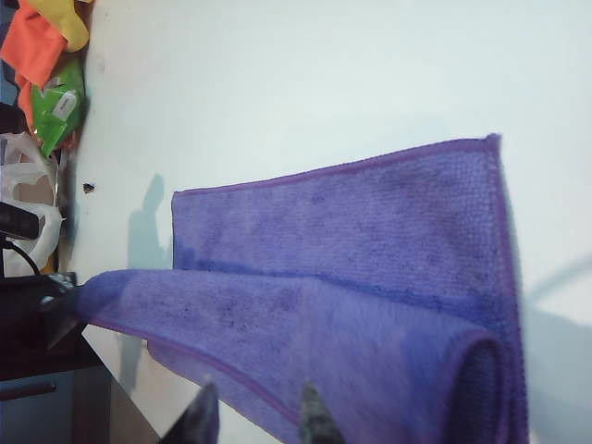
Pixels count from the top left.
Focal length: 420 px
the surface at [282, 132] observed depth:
25.6cm
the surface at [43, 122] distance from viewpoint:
67.0cm
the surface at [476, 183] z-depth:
15.1cm
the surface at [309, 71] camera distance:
23.7cm
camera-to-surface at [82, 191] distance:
68.4cm
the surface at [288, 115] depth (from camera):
25.2cm
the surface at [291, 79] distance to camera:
25.0cm
